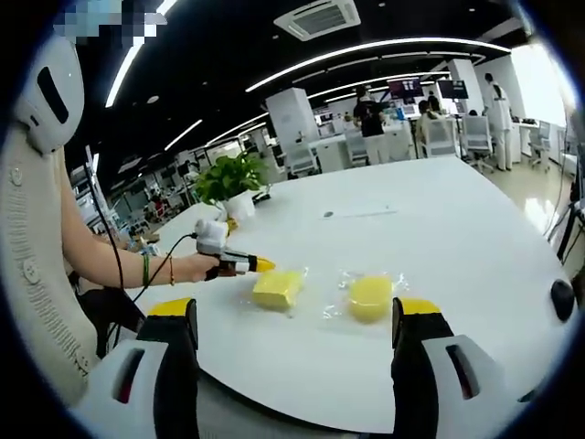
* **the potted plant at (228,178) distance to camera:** 0.779 m
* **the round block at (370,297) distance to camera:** 0.275 m
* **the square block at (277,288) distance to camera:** 0.368 m
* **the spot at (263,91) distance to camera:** 4.563 m
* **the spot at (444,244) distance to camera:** 0.342 m
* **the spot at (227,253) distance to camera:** 0.419 m
